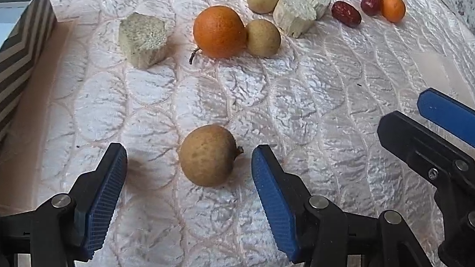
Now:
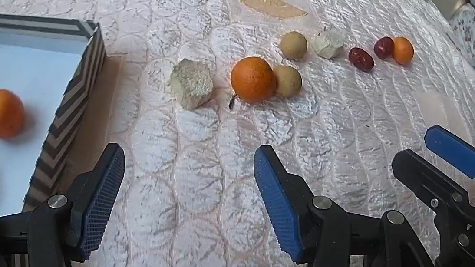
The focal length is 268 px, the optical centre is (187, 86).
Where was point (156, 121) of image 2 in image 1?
[103, 83]
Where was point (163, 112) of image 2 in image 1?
[112, 73]
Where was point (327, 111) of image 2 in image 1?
[309, 67]
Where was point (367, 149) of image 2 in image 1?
[361, 110]
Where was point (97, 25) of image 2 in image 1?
out of view
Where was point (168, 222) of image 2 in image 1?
hidden
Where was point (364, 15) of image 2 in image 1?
out of view
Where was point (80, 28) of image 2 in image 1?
out of view
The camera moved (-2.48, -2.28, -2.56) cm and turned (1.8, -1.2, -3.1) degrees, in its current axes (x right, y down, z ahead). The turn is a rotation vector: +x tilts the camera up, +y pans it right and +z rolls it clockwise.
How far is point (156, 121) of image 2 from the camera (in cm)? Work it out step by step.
Match in image 1: (103, 83)
Lens distortion: small
Corrected for the turn = (103, 83) rotated by (-1.8, 1.2, 3.1) degrees = (109, 87)
Parallax in x = 109 - 156 = -47 px
Pixels from centre = 109 - 187 = -78 px
Depth = (focal length * move right - pixels from centre * move ahead) / parallax = (268 * (-2.48) - (-78) * (-2.56)) / (-47) = (-664.64 - 199.68) / (-47) = -864.32 / (-47) = 18.4 cm
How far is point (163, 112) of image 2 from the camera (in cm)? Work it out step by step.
Match in image 1: (112, 73)
Lens distortion: small
Corrected for the turn = (112, 73) rotated by (-1.8, 1.2, 3.1) degrees = (119, 78)
Parallax in x = 119 - 163 = -44 px
Pixels from centre = 119 - 187 = -68 px
Depth = (focal length * move right - pixels from centre * move ahead) / parallax = (268 * (-2.48) - (-68) * (-2.56)) / (-44) = (-664.64 - 174.08) / (-44) = -838.72 / (-44) = 19.1 cm
